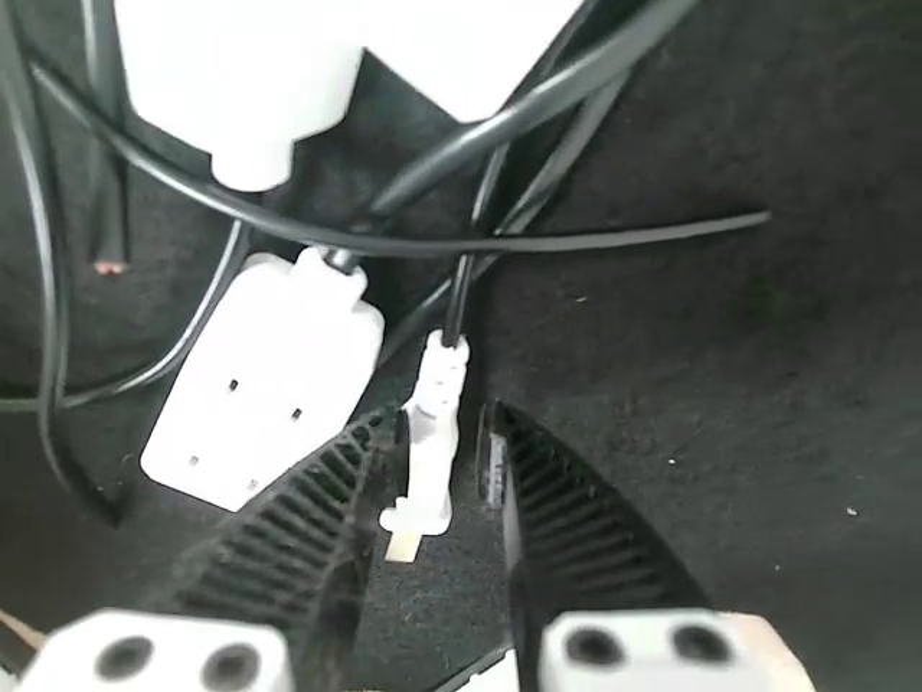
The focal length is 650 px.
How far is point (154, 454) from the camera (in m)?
0.125
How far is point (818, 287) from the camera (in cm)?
12.3
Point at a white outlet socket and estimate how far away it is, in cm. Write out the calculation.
Position in the image: (267, 375)
Edge pixels: (196, 344), (346, 419)
Size in pixels = sqrt((346 - 196)**2 + (419 - 344)**2) = 168 px
Real size ~ 2.9 cm
Depth = focal length * real size / size in pixels = 650 * 2.9 / 168 = 11.2 cm
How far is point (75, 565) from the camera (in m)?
0.167
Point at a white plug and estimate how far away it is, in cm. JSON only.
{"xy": [434, 387], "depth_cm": 11.8}
